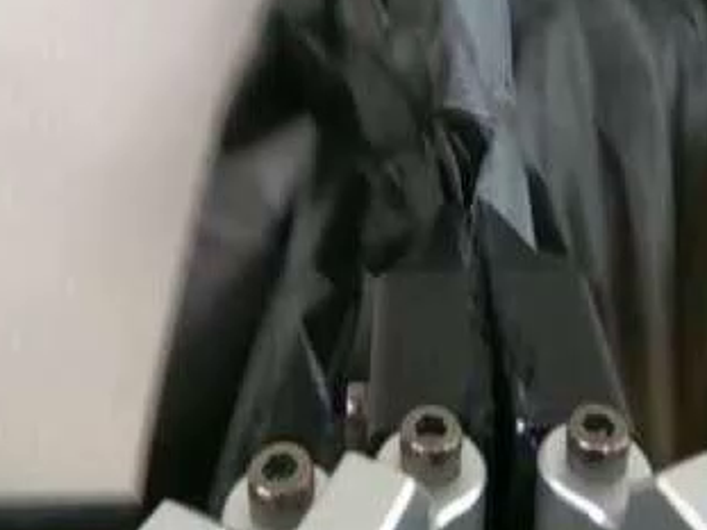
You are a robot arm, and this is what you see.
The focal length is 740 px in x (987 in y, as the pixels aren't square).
From the lens, pixel (37,187) is about 443 mm away.
The camera is separated from pixel (71,490) by 574 mm.
The estimated distance from pixel (71,490) to pixel (187,69) is 285 mm.
Measured from the camera, the farther of pixel (162,237) and pixel (217,28) is pixel (162,237).
